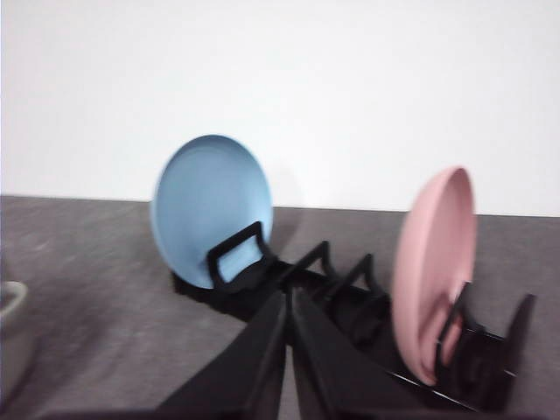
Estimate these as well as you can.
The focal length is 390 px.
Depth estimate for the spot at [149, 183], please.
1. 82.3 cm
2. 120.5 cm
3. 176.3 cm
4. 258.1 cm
1

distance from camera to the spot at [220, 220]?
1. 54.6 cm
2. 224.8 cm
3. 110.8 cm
1

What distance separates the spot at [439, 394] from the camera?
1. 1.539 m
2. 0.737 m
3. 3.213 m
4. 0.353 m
4

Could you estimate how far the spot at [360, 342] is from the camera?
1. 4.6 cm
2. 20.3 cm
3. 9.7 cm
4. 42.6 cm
4

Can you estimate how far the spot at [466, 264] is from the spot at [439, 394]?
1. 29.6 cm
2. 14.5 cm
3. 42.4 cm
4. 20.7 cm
2

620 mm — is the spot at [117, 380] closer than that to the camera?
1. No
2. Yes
2

